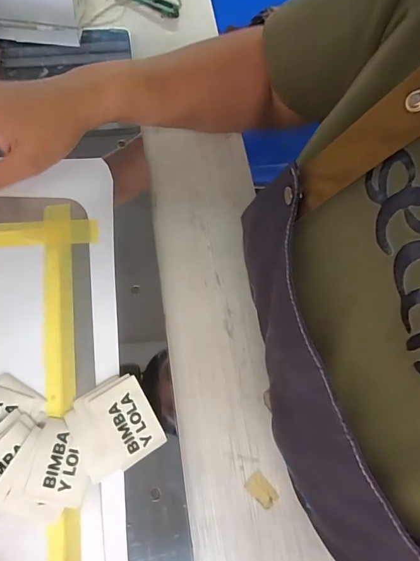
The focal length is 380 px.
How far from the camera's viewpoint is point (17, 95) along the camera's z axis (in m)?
0.27

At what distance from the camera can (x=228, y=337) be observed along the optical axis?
0.36m

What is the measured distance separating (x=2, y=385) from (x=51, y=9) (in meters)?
0.42

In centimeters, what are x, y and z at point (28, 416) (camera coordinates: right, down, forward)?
(-14.0, 10.4, 27.8)

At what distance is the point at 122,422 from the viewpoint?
28.8 centimetres

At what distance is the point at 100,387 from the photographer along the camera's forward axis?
0.972 feet

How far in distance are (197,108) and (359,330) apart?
0.827 ft

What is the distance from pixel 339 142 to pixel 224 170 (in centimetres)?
18.4

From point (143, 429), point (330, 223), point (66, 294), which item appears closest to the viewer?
point (330, 223)

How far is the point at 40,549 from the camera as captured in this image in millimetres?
261

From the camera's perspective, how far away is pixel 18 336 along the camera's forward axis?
0.30 m

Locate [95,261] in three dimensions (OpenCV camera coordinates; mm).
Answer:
(-107, -17, 340)

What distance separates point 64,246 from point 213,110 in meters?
0.20

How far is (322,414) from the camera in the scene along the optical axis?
8.58 inches

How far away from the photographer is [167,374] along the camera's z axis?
2.105ft

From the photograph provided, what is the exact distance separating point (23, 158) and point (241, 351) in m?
0.24

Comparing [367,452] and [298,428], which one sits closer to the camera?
[367,452]

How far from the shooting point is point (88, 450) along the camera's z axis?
0.911 ft

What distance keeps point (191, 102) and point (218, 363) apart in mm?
243

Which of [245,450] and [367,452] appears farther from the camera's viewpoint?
[245,450]

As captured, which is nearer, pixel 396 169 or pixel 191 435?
pixel 396 169

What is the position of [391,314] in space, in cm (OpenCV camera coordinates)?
(9.4, 1.8, 22.5)

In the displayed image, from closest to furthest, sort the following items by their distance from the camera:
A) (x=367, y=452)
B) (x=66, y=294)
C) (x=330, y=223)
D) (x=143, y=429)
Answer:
(x=367, y=452) < (x=330, y=223) < (x=143, y=429) < (x=66, y=294)
